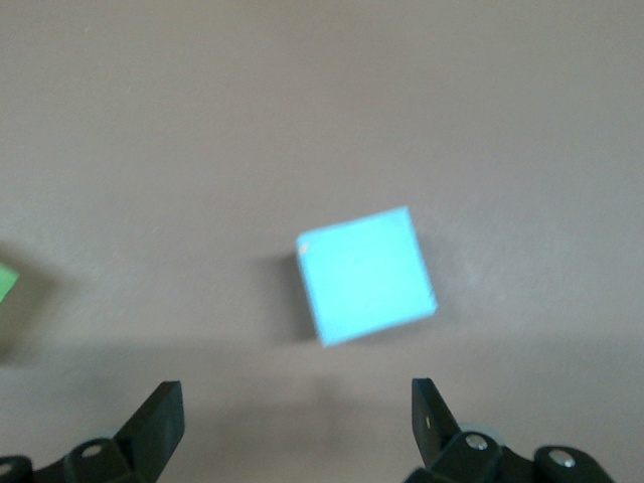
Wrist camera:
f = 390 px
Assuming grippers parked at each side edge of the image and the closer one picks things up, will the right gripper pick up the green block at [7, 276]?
no

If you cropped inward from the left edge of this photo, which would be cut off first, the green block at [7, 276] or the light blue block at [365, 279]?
the green block

